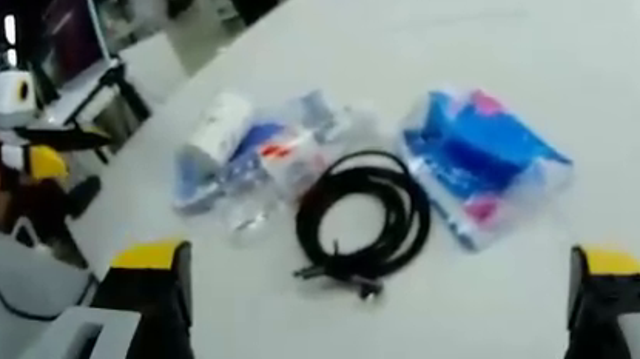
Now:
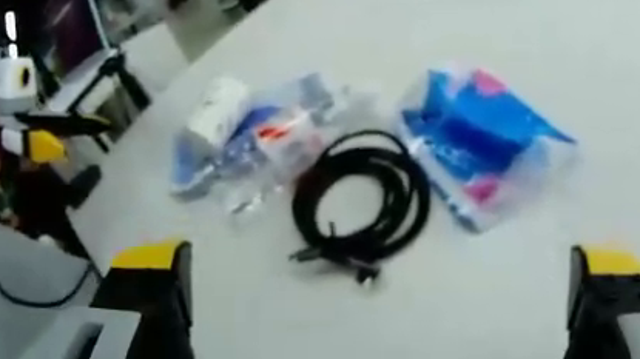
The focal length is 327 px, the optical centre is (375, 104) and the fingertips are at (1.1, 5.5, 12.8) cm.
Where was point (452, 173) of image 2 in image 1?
[452, 192]
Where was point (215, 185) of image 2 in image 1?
[218, 202]
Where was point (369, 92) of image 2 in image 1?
[371, 112]
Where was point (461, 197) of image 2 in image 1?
[461, 216]
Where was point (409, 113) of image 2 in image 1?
[410, 133]
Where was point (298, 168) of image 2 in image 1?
[301, 187]
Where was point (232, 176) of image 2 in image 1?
[235, 193]
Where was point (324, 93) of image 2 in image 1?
[327, 112]
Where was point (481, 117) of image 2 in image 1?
[481, 138]
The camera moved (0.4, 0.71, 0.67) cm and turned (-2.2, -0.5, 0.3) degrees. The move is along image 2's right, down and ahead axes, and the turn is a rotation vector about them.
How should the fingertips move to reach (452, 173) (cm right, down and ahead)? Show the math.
Match in image 1: (452, 192)
Lens distortion: small
With the camera's turn undone = (452, 192) rotated by (2.2, 0.5, -0.3) degrees = (455, 178)
Shift in y = 178 - 173 = 5 px, too small to triangulate
Depth by eye ≈ 23.4 cm
Right of the camera ≈ 5.7 cm
Down from the camera ≈ 5.1 cm
From the fingertips = (right, down, depth) - fingertips = (5.7, 5.1, 23.4) - (1.1, 5.5, 12.8) = (4.6, -0.4, 10.6) cm
Between the fingers? no
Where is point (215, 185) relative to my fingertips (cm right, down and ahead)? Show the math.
Match in image 1: (218, 202)
Lens distortion: too large to triangulate
Depth by eye ≈ 30.8 cm
Right of the camera ≈ -16.9 cm
Down from the camera ≈ 8.6 cm
From the fingertips = (right, down, depth) - fingertips = (-16.9, 8.6, 30.8) - (1.1, 5.5, 12.8) = (-18.0, 3.1, 18.0) cm
Between the fingers? no
